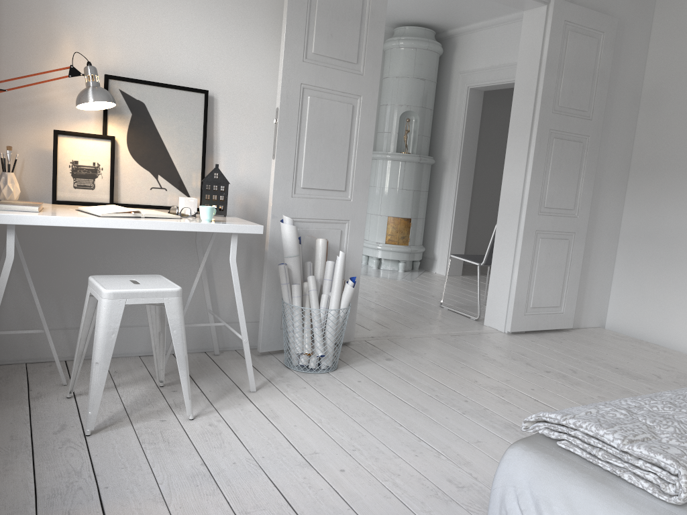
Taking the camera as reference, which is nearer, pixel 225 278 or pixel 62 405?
pixel 62 405

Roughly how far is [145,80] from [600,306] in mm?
3853

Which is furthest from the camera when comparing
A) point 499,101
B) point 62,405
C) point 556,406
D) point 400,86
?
point 499,101

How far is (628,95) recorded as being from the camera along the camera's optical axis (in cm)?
462

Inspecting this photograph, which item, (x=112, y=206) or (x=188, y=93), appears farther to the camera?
(x=188, y=93)

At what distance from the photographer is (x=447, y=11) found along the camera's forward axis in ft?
19.9

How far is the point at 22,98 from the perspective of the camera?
267 cm

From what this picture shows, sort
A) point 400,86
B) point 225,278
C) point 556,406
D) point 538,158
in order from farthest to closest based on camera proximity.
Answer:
point 400,86
point 538,158
point 225,278
point 556,406

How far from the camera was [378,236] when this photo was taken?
6.80 m

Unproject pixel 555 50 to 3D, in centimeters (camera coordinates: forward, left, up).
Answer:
(409, -145, 141)

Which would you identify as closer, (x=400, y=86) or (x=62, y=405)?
(x=62, y=405)

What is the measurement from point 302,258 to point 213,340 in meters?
0.66

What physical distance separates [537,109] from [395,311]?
6.02 feet

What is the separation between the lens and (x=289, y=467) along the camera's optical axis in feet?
6.81

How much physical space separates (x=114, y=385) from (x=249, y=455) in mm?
881

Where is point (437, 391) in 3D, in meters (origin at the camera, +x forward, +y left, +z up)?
(2.99, -0.47, -0.69)

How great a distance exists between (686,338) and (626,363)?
0.84 meters

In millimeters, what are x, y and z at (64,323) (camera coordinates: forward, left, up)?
(2911, 1364, -334)

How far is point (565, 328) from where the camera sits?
4.69m

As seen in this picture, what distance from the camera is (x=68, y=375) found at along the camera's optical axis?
2745mm

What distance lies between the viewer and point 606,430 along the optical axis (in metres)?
1.12

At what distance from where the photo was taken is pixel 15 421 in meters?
2.23

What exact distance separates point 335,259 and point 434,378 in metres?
0.88
